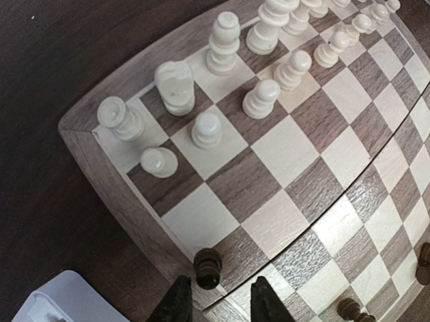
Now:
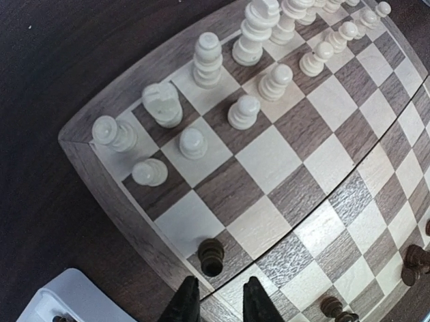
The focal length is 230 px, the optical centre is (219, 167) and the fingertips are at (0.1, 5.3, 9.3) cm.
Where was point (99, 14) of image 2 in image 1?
[105, 4]
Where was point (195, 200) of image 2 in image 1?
[207, 193]
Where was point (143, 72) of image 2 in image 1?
[152, 58]
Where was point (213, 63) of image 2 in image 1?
[230, 45]
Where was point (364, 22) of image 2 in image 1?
[376, 16]
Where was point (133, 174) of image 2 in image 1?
[142, 162]
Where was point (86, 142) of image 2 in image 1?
[88, 130]
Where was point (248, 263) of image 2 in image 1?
[264, 263]
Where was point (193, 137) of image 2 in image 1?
[210, 121]
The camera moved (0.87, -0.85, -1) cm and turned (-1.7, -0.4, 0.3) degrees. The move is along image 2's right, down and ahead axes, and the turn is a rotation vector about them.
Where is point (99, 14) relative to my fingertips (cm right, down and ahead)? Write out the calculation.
In image 1: (105, 4)
Lens distortion: too large to triangulate
Depth by eye ≈ 15.0 cm
Right of the camera ≈ -10.4 cm
Down from the camera ≈ -13.2 cm
Offset = (right, down, depth) - fingertips = (-10.4, -13.2, 15.0) - (0.1, 5.3, 9.3) = (-10.5, -18.5, 5.7) cm
Between the fingers? no
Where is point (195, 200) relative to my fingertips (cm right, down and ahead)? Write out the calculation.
In image 1: (207, 193)
Lens distortion: small
Without the rotation = (207, 193) rotated by (1.7, 0.4, -0.3) degrees = (209, 186)
Disparity in x = 209 - 195 = 14 px
Pixels from centre = 209 - 219 = -10 px
Depth = (focal length × move right - pixels from centre × move ahead) / disparity = (230 × 0.87 - (-10) × (-1)) / 14 = (200.1 - 10) / 14 = 190.1 / 14 = 13.6 cm
Right of the camera = (x - centre x) × depth / focal length = (195 - 219) × 13.6 / 230 = -1.4 cm
Down from the camera = (y - centre y) × depth / focal length = (200 - 167) × 13.6 / 230 = 2.0 cm
Offset = (right, down, depth) - fingertips = (-1.4, 2.0, 13.6) - (0.1, 5.3, 9.3) = (-1.5, -3.3, 4.3) cm
Between the fingers? no
